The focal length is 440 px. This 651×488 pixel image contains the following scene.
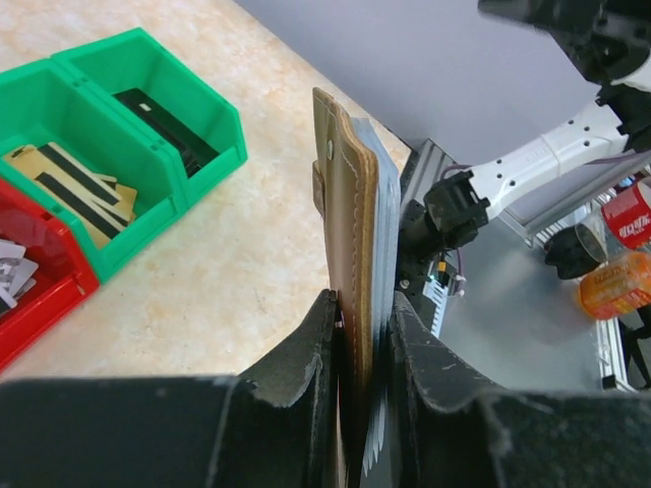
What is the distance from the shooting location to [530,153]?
21.46 inches

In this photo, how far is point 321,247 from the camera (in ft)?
1.950

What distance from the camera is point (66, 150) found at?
18.51 inches

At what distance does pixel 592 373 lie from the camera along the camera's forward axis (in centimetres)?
77.9

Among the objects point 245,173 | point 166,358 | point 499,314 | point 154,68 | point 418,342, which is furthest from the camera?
point 499,314

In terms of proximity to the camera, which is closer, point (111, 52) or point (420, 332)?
point (420, 332)

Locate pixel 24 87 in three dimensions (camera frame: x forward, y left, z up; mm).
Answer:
(415, 268, 140)

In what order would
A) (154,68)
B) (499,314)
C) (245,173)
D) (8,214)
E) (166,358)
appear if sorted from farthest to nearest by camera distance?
(499,314) → (245,173) → (154,68) → (166,358) → (8,214)

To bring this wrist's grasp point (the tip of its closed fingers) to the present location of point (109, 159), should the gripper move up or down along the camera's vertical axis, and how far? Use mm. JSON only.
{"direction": "up", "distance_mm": 105}

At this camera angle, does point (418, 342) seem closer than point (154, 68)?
Yes

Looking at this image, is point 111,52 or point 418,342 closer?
point 418,342

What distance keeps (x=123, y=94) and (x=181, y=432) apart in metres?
0.577

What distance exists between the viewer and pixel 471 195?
0.564m

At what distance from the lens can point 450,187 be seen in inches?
22.62

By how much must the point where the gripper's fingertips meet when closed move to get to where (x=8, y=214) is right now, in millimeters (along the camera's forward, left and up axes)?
(214, 259, 43)

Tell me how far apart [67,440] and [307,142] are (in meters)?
0.681

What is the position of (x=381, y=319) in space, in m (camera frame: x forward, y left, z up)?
(0.112, -0.015, -0.019)

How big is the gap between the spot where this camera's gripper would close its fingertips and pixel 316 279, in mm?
416

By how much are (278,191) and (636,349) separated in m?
2.579

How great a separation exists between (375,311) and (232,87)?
2.059 feet

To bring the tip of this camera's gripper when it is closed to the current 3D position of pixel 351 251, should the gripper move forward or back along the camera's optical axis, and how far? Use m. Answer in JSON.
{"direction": "back", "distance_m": 0.036}

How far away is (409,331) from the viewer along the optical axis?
0.104 m

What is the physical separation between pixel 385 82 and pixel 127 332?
0.637 m

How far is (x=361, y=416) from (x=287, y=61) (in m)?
0.764

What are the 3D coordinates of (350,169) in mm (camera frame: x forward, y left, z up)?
(110, -6, 19)

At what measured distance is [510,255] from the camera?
83.8 centimetres

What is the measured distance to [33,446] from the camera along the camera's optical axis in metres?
0.032
